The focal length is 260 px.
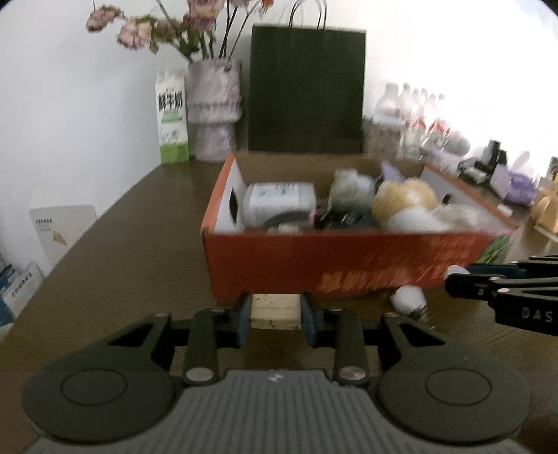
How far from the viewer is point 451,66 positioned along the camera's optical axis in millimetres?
524

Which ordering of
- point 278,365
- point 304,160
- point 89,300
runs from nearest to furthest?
point 278,365 → point 89,300 → point 304,160

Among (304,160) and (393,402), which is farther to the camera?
(304,160)

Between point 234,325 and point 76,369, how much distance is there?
6.2 centimetres

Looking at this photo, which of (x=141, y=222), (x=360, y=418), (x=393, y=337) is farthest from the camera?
(x=141, y=222)

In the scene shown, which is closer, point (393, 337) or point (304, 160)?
point (393, 337)

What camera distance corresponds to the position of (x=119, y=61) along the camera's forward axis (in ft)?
1.707

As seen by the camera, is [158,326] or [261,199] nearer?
[158,326]

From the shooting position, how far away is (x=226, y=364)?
0.540ft

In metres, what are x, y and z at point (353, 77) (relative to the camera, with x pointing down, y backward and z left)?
(-0.340, -0.475, -0.166)

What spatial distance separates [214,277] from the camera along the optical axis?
19.6cm

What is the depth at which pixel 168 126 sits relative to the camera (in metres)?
0.546

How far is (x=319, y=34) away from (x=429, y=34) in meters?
0.375

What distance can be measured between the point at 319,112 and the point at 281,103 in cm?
8.6

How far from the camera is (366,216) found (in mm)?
286

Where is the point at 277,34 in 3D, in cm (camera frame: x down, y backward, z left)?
(-43.0, -44.4, -0.2)

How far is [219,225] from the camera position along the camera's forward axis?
20.6 centimetres

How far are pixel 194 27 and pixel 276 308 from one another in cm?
51.6

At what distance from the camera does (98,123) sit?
60.9 centimetres

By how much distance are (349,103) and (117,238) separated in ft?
1.697

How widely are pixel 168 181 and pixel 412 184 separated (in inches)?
17.16

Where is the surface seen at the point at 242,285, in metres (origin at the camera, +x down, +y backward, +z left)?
(0.041, -0.202, 0.027)

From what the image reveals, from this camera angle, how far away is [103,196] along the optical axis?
0.736 metres
